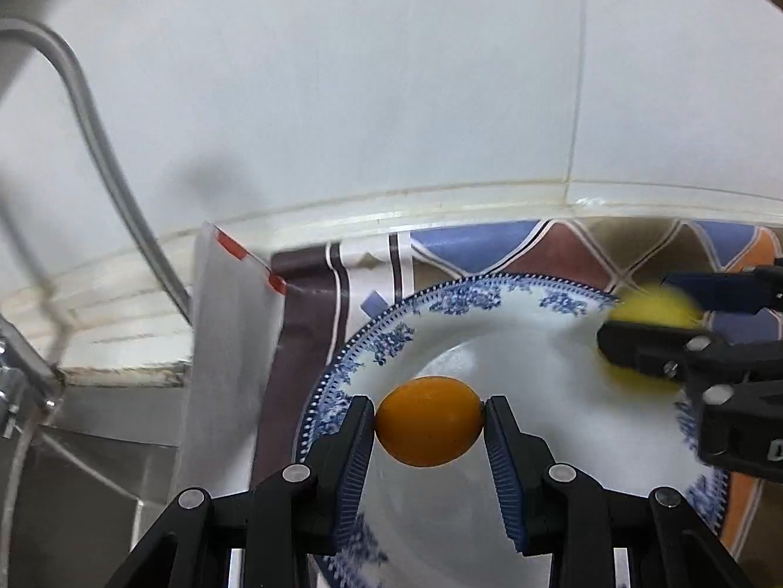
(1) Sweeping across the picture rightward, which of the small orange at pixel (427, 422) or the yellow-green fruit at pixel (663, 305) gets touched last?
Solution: the yellow-green fruit
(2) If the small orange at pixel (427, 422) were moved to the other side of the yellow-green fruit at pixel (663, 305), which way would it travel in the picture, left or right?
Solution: right
